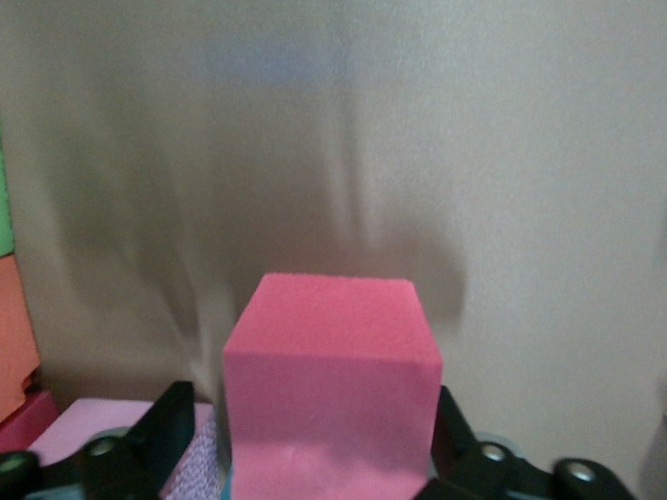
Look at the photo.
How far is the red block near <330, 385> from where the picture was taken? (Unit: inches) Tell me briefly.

Somewhere near 4.3 inches.

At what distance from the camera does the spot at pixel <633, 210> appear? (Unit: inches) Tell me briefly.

Looks like 5.9 inches.

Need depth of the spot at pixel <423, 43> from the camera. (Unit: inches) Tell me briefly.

Roughly 5.4 inches.

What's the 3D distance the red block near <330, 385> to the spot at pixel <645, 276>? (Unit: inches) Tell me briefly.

About 5.3 inches.

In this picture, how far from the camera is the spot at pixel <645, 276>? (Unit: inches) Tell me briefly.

Looks like 6.2 inches.

